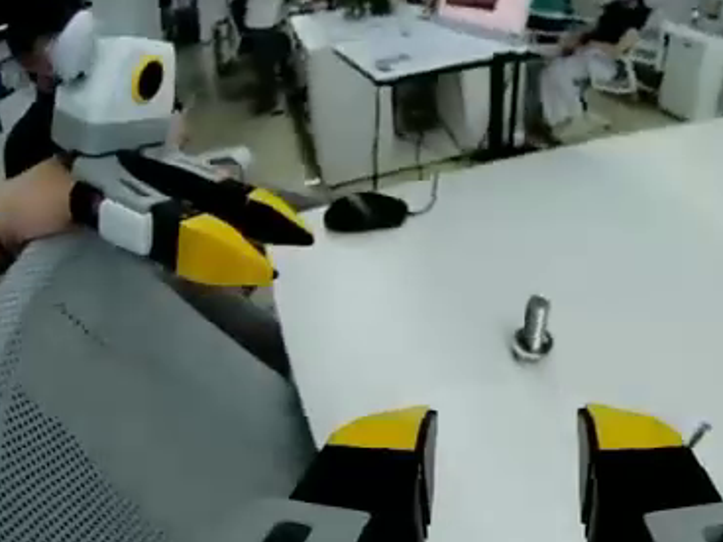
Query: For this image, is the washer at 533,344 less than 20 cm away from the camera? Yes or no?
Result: No
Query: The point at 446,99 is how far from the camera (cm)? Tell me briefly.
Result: From where the picture was taken, the point at 446,99 is about 225.7 cm away.
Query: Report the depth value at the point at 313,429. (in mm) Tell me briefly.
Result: The point at 313,429 is at a depth of 336 mm.
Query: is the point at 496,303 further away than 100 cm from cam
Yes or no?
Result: No
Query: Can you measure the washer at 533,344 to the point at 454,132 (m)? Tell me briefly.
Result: Measured point to point, the washer at 533,344 and the point at 454,132 are 2.165 m apart.
